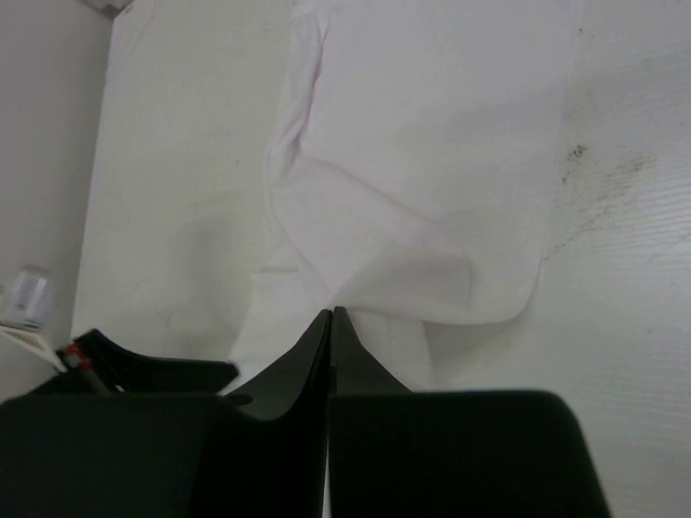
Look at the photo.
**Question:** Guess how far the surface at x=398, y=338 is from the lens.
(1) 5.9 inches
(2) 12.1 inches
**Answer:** 2

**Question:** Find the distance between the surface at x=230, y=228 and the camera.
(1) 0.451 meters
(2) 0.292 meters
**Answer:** 1

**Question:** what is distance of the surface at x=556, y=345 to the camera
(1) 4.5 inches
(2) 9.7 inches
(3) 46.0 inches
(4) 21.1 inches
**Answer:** 2

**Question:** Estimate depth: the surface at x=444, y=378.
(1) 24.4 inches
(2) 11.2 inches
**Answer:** 2

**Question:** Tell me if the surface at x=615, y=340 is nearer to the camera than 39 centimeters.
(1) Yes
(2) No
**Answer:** 1

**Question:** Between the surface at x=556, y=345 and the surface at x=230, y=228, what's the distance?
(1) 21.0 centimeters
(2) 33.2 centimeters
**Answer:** 2

